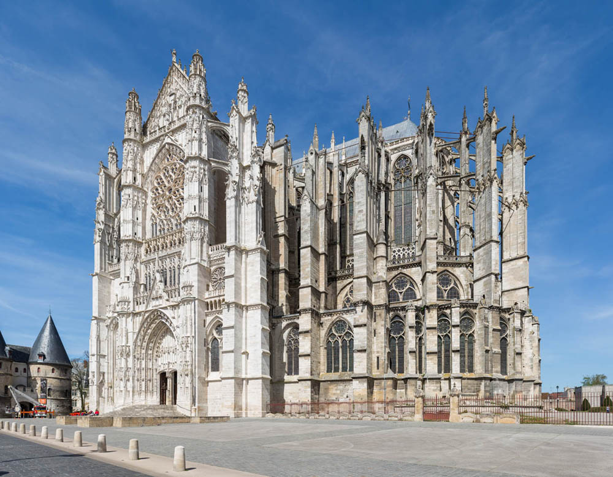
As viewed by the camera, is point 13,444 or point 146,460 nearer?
point 146,460

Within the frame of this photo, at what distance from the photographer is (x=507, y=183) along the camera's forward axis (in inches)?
1369

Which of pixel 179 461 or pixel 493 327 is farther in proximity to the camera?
pixel 493 327

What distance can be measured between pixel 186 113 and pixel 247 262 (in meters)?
13.2

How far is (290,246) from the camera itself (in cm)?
3791

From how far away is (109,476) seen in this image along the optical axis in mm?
9180

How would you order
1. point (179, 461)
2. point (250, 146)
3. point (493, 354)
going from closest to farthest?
point (179, 461), point (493, 354), point (250, 146)

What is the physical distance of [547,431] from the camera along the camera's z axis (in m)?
17.4

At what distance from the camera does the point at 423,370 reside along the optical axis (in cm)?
2950

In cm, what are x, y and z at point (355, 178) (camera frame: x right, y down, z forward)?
(319, -386, 3284)

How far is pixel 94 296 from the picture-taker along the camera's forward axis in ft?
128

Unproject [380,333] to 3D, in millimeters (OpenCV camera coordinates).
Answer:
(4419, 5666, 30406)

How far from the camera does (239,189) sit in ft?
109

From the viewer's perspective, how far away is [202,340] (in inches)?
1262

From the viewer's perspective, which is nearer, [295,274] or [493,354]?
[493,354]

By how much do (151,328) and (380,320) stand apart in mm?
15985

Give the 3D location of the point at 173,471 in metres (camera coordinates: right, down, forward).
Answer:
(-2.51, 4.38, 9.55)

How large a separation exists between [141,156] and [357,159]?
17.5 metres

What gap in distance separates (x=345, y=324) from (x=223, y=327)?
24.8 ft

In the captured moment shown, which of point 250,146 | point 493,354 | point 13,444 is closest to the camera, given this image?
point 13,444

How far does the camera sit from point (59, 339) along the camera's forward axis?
178 feet

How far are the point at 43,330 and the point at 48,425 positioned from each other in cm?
3200

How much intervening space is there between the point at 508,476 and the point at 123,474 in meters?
6.89
